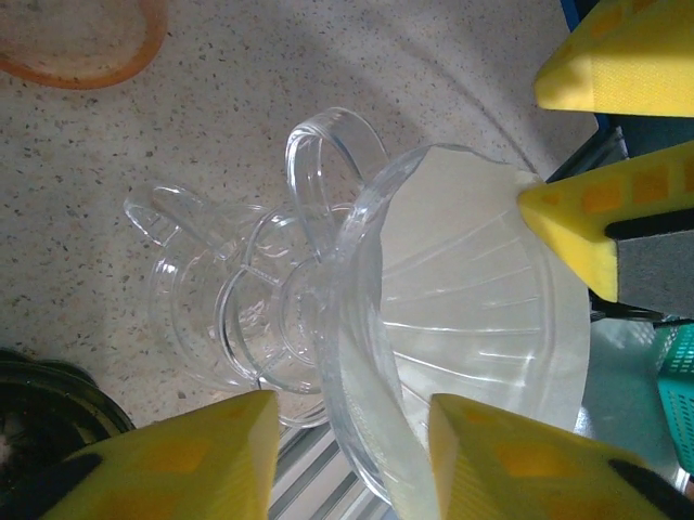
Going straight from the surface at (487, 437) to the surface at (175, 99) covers 25 centimetres.
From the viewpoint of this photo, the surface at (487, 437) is 7 centimetres away.
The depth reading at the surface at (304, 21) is 30 centimetres.
